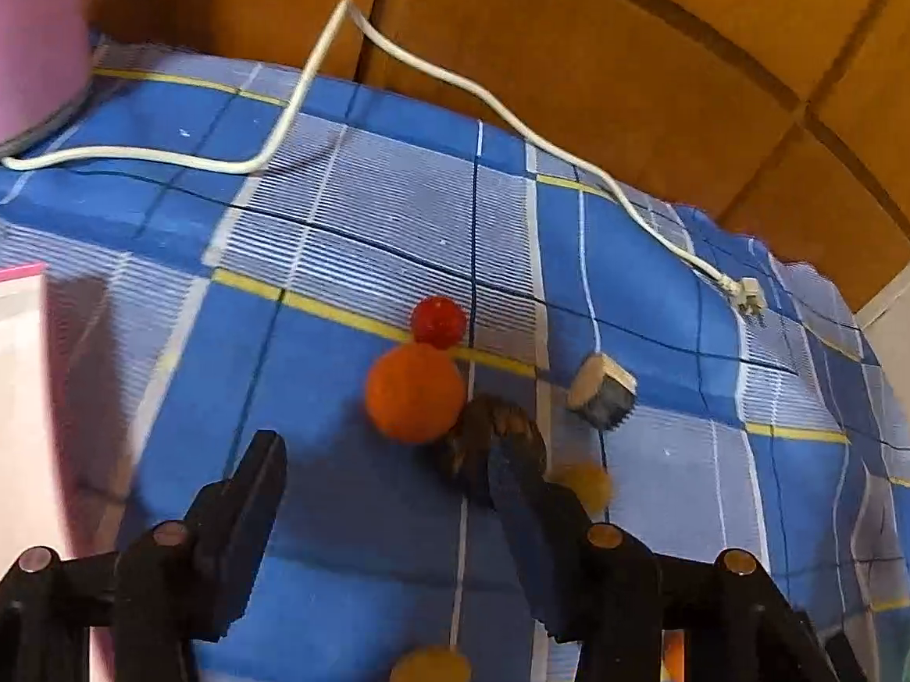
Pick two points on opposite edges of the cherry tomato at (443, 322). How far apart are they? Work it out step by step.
Physical size ≈ 2.6 cm
Opposite edges: (412, 313), (466, 330)
Apparent size = sqrt((466 - 412)^2 + (330 - 313)^2) = 57 px
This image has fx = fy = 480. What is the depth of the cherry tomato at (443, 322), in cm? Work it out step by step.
Depth = focal length * physical size / apparent size = 480 * 2.6 / 57 = 21.9 cm
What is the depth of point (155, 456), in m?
0.158
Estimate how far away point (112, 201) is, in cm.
21.5
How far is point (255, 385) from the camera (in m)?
0.187
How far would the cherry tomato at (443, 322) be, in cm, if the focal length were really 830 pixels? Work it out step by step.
Depth = focal length * physical size / apparent size = 830 * 2.6 / 57 = 37.9 cm
